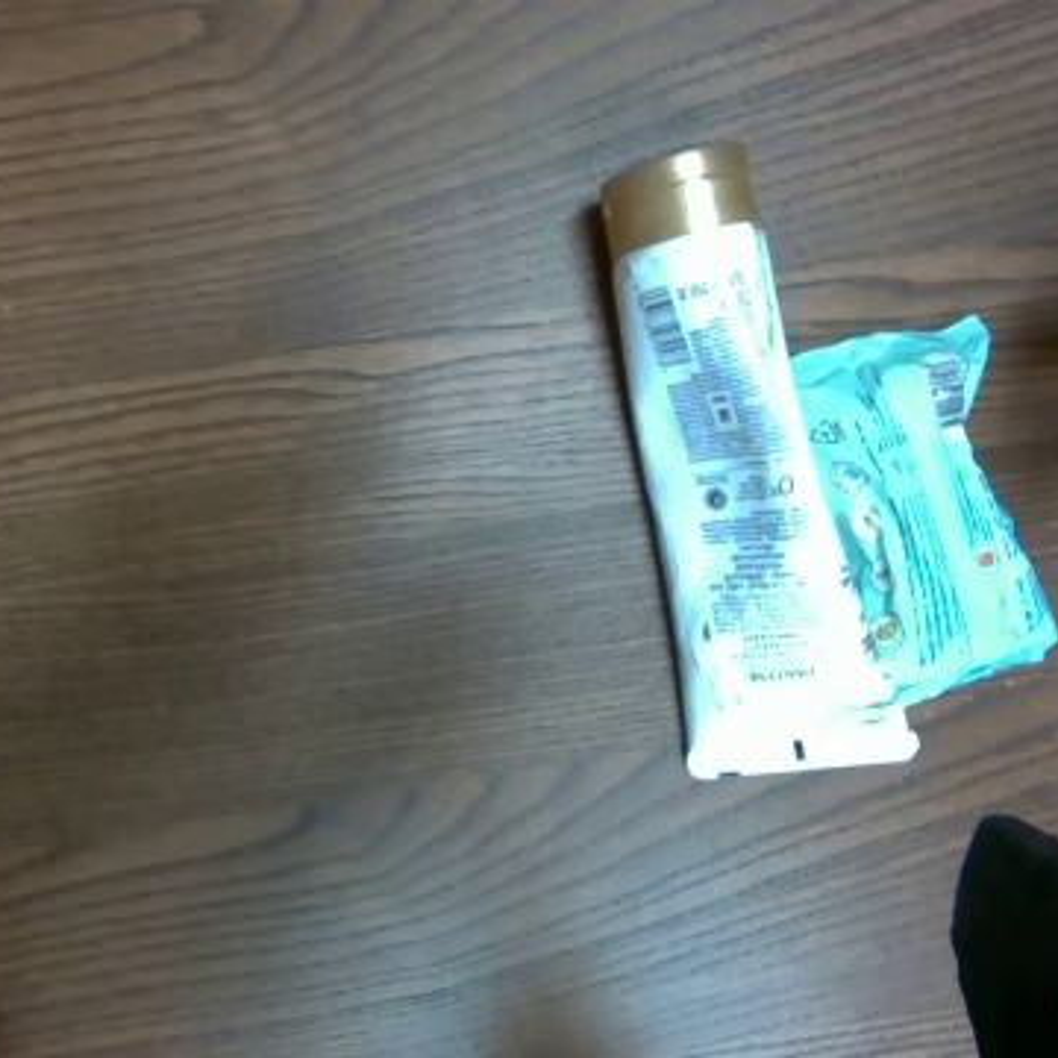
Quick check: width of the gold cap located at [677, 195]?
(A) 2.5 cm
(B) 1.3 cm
A
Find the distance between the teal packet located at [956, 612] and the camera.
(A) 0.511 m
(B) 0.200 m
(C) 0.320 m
C
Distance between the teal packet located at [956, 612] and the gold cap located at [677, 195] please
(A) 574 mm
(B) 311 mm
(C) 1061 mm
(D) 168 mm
D
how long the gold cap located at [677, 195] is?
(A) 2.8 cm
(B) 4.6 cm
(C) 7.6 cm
B
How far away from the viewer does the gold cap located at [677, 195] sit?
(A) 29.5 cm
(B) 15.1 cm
A
